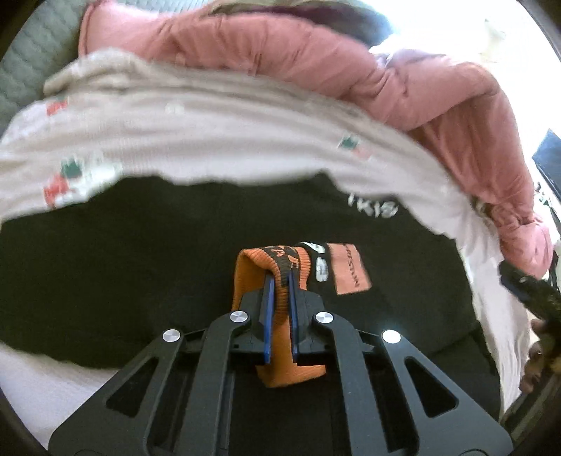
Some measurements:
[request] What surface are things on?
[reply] A pale, patterned bedsheet
[request] what is distance of the point at pixel x=316, y=63 to the camera
Round it.
[reply] 35 cm
[request] How far does the camera sit from the point at x=166, y=194? Round it.
[reply] 16 cm
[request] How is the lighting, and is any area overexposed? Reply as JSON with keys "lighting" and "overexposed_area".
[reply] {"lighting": "bright", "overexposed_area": "upper right"}
[request] Please tell me the depth of the pale strawberry-print sheet at pixel x=210, y=133 as seen from the camera. Round it.
[reply] 25 cm
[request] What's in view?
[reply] A black garment, a crumpled orange-brown piece of fabric, a bunched pink fabric, a pale patterned sheet and a dark gripper.
[request] Work out how far the point at x=257, y=292 is from the camera's viewpoint. Round it.
[reply] 10 cm
